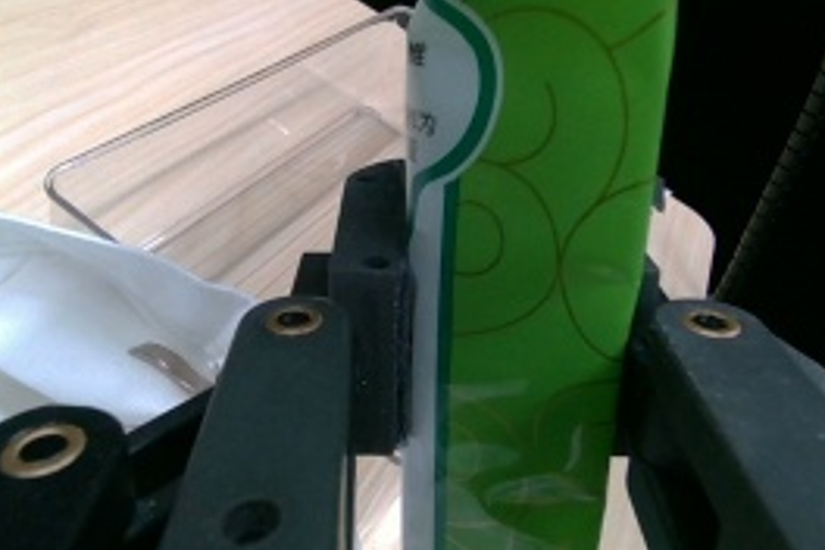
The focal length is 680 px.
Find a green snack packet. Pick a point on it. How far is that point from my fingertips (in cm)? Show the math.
Where the fingertips would meet: at (479, 234), depth: about 11.2 cm
Green snack packet: at (545, 10), depth: about 6.8 cm
Ahead = object depth - fingertip depth = 6.8 - 11.2 = -4.4 cm
Right of the fingertips: about 0.3 cm
Down from the fingertips: about -2.3 cm
Distance = sqrt(ahead^2 + right^2 + down^2) = sqrt((-4.4)^2 + 0.3^2 + (-2.3)^2) = 5.0 cm
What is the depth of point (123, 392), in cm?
18.6
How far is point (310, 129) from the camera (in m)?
0.422
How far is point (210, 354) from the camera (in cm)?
19.6
